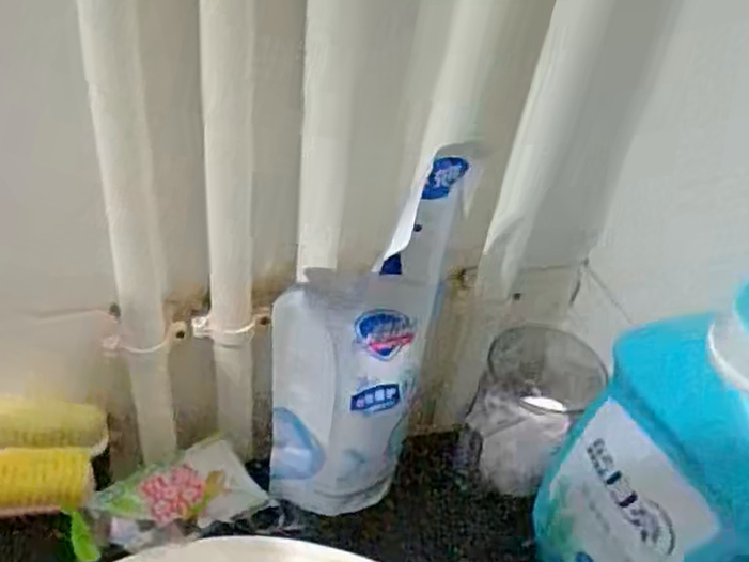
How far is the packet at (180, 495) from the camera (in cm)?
50.6
